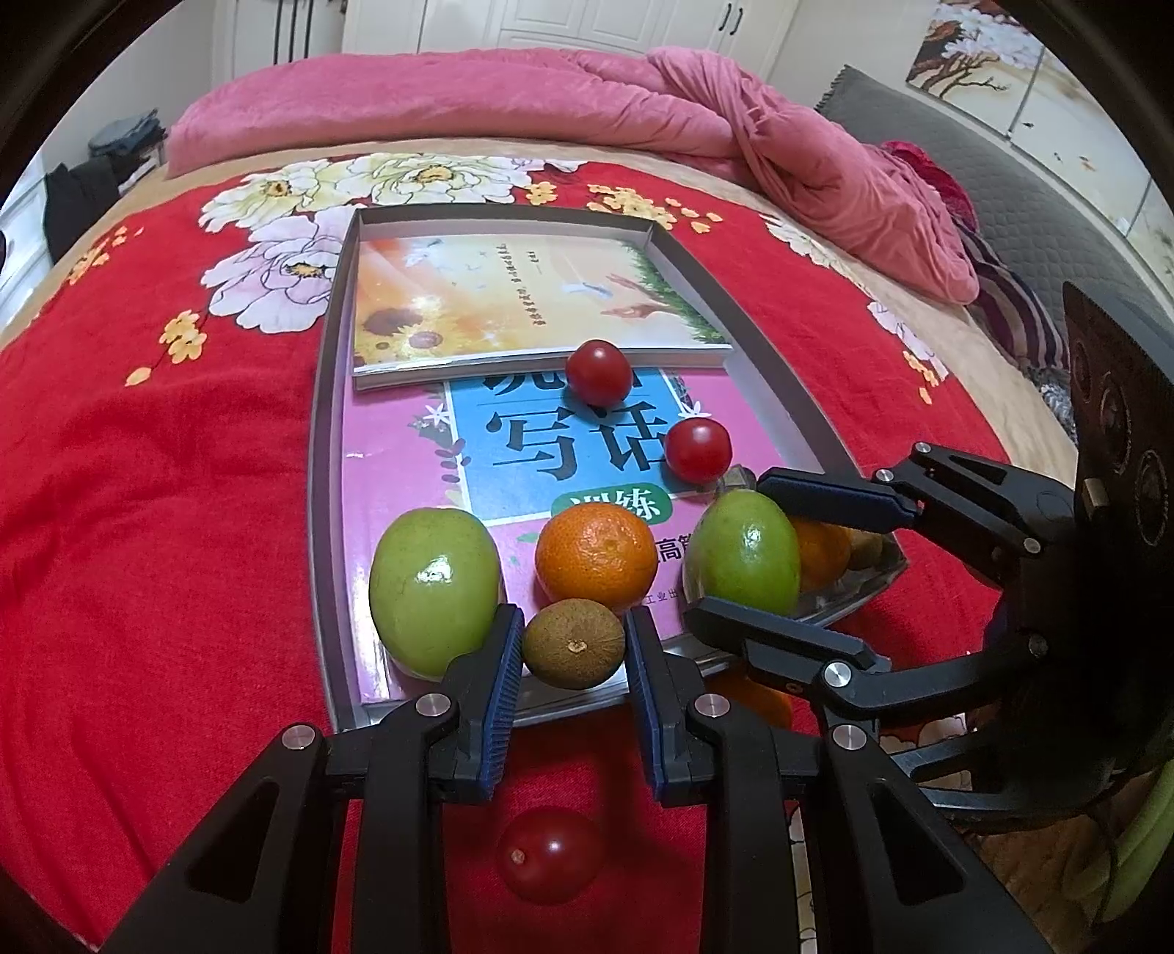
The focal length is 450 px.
How wide does the hand have to open to take the red fruit seen at [596, 369]?
Answer: 3.0 cm.
Which of the orange seen at [596, 551] or the red fruit seen at [596, 369] is the shorter distance from the camera?
Answer: The orange.
How far into the scene is the pink quilt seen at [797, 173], counting from the camera?
Answer: 48.2 cm.
